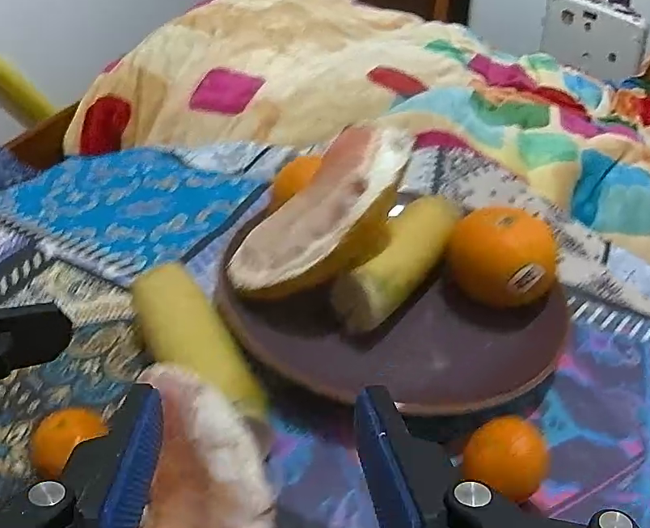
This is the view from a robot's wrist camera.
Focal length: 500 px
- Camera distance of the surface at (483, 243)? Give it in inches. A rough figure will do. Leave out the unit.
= 10
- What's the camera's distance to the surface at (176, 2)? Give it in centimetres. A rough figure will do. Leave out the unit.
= 181
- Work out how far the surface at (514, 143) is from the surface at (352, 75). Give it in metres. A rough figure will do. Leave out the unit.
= 0.23
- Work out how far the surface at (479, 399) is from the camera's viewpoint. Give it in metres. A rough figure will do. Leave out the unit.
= 0.20
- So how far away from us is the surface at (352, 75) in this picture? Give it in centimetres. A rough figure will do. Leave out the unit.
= 63
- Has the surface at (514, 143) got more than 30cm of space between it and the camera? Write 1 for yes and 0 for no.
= 1
